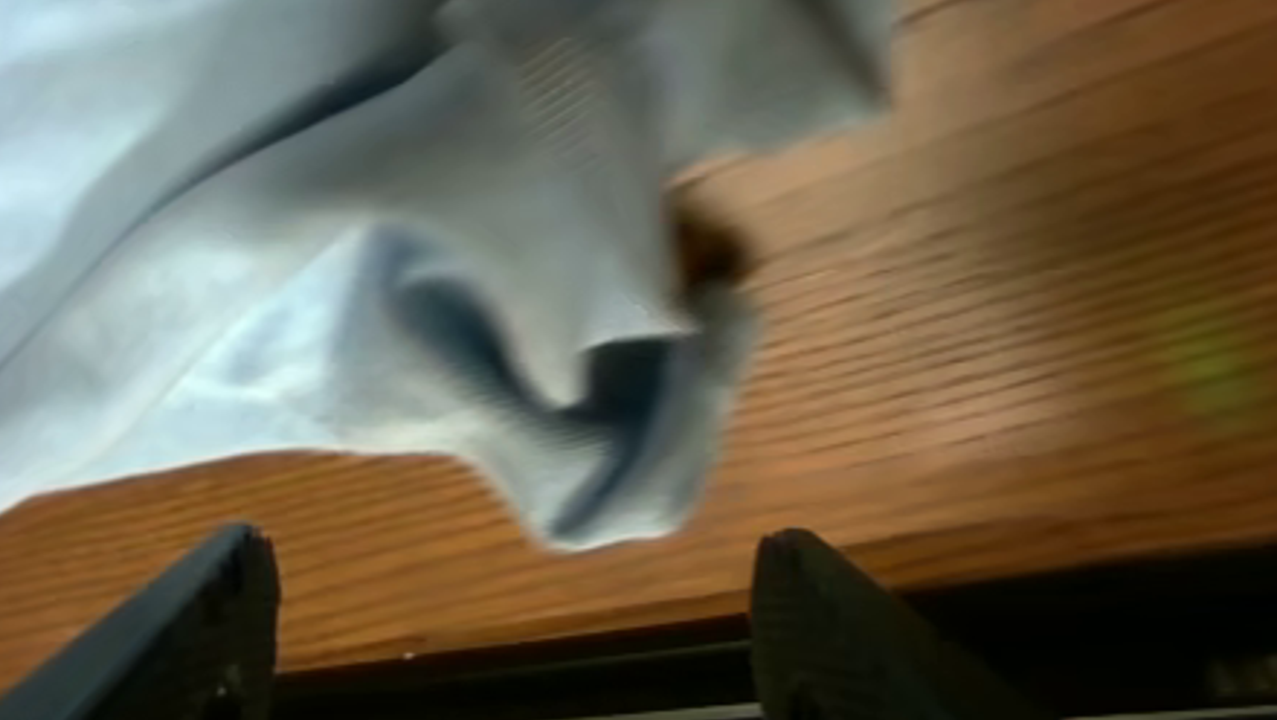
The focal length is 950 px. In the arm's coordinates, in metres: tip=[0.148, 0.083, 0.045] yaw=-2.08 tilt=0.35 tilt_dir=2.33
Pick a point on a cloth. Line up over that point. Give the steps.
Cloth: pixel (181, 45)
Spot straight below the gripper: (554, 207)
Gap right in the picture ~ -0.050 m
Gap up in the picture ~ 0.022 m
Picture right, in the arm's axes = (cos(yaw), sin(yaw)) = (cos(-2.08), sin(-2.08)) = (-0.487, -0.873)
Picture up, in the arm's axes = (-sin(yaw), cos(yaw)) = (0.873, -0.487)
Move = gap right * picture right + gap up * picture up = -0.050 * (-0.487, -0.873) + 0.022 * (0.873, -0.487) = (0.044, 0.033) m
Target = tip + move = (0.148, 0.083) + (0.044, 0.033) = (0.192, 0.116) m
Distance to move = sqrt(0.044**2 + 0.033**2) = 0.055 m
Already lined up (within 0.02 m)? 0.055 >= 0.02, so no
